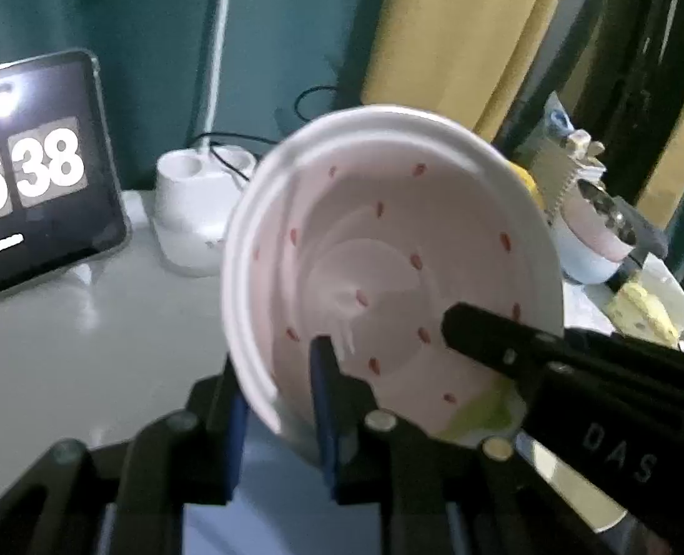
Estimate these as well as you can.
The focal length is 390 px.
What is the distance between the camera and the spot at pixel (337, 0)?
about 30.8 cm

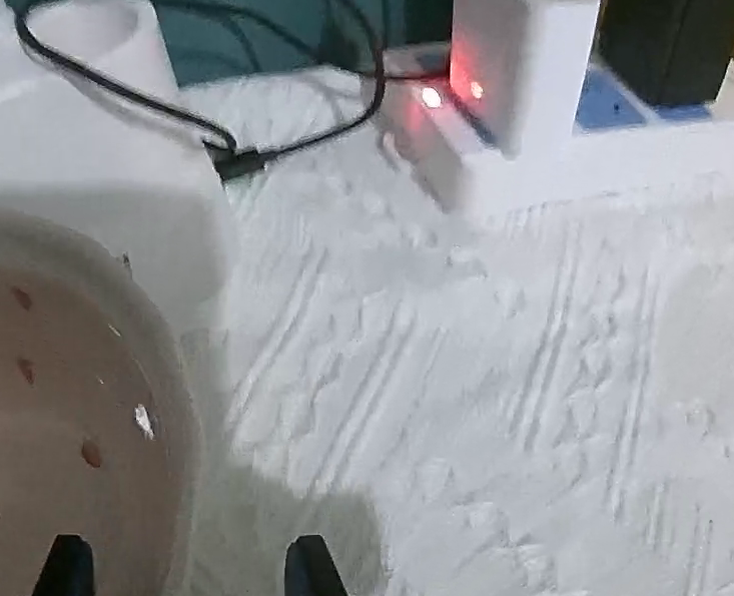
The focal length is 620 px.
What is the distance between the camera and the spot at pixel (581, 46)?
about 16.5 cm

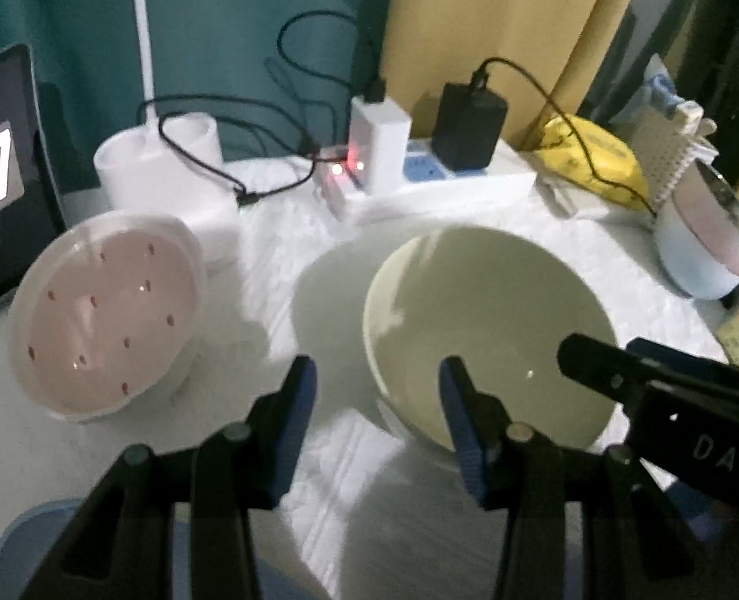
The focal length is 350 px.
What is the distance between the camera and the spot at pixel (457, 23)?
about 19.8 cm

